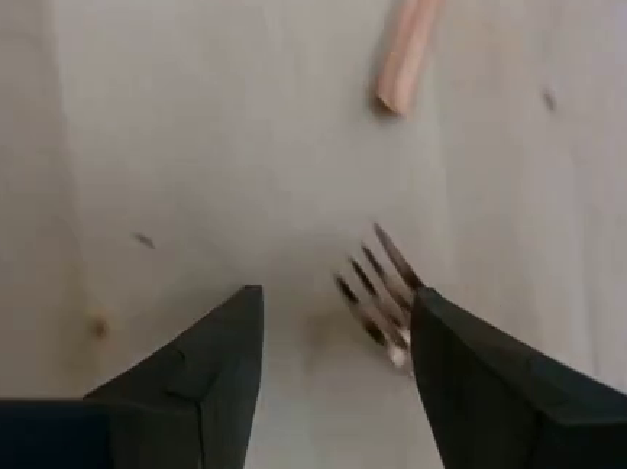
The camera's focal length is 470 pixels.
Prompt: Let me know the depth of the fork seen at (375, 296). (Unit: inches) Round it.
Response: 5

Prompt: can u tell if the fork seen at (375, 296) is left or right of gripper
Response: right

